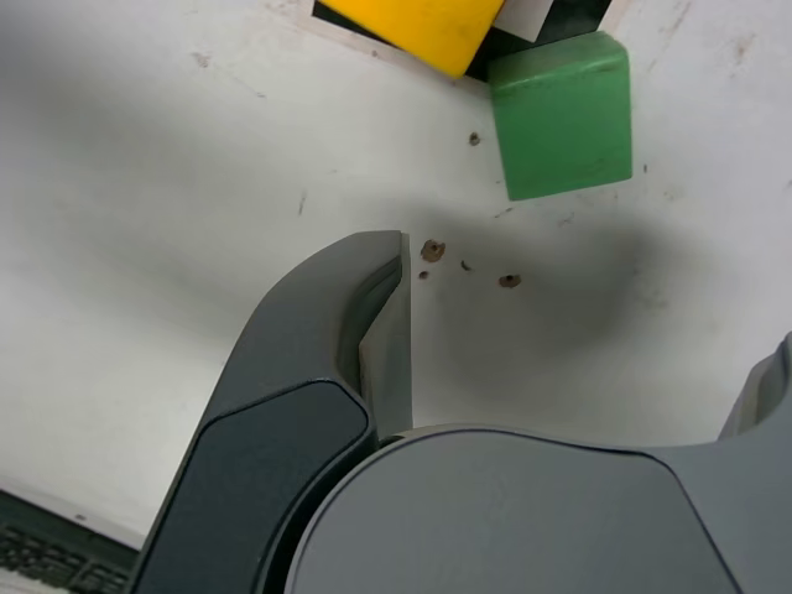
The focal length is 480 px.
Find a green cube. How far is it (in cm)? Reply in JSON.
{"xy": [559, 93], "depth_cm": 14.3}
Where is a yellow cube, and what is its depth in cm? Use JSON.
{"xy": [443, 31], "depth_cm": 10.2}
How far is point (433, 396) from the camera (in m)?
0.285
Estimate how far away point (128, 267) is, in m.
0.263
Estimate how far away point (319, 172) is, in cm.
21.2
